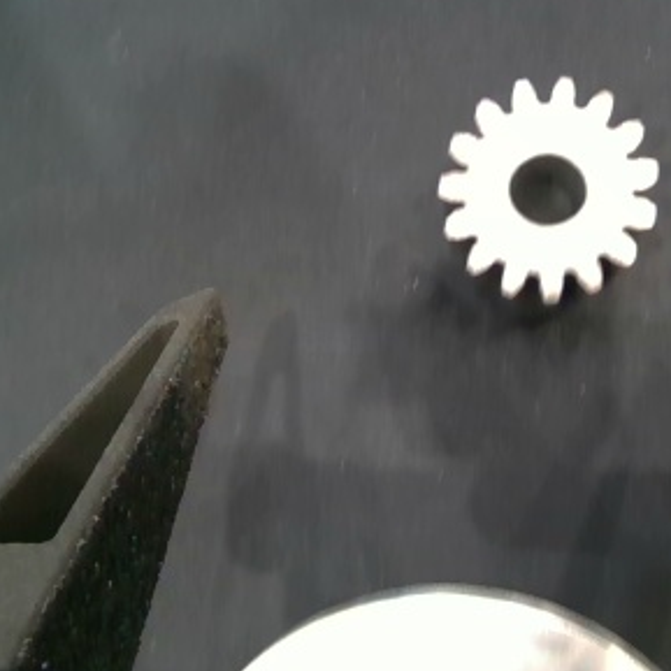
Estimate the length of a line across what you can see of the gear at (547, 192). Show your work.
Physical size: about 4.0 cm
Edges: (542, 295), (553, 89)
Apparent size = sqrt((553 - 542)^2 + (295 - 89)^2) = 206 px
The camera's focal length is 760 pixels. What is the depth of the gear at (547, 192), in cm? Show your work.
Depth = focal length * physical size / apparent size = 760 * 4.0 / 206 = 14.8 cm
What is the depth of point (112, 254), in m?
0.180
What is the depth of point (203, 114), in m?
0.177
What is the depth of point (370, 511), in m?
0.175
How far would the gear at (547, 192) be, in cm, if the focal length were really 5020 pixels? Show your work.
Depth = focal length * physical size / apparent size = 5020 * 4.0 / 206 = 97.5 cm
